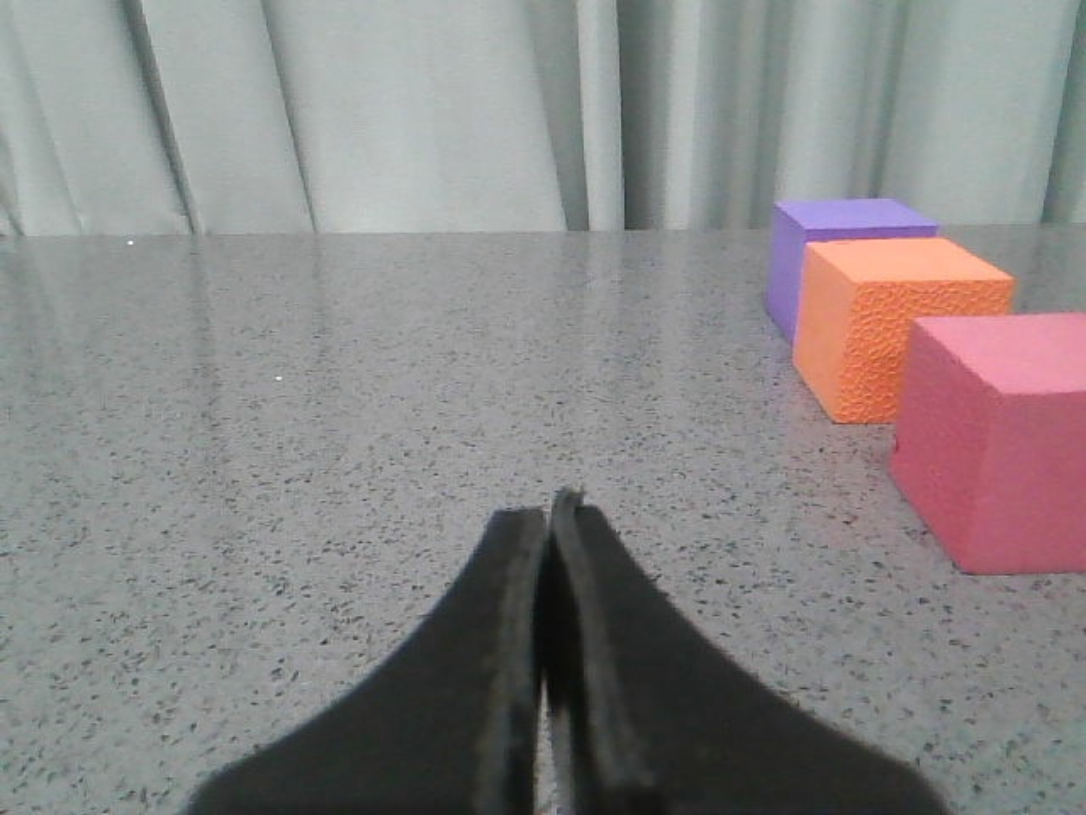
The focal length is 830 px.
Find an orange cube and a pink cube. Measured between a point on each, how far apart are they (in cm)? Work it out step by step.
Orange cube: pixel (866, 289), depth ~ 31.4 cm
Pink cube: pixel (990, 445), depth ~ 22.9 cm
Gap in the image plane ~ 5.1 cm
Depth gap = 31.4 - 22.9 = 8.5 cm
Total distance = sqrt(gap in the image plane**2 + depth gap**2) = sqrt(5.1**2 + 8.5**2) = 9.9 cm
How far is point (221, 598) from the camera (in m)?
0.25
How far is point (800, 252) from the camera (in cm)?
39.8
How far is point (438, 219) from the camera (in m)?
0.65
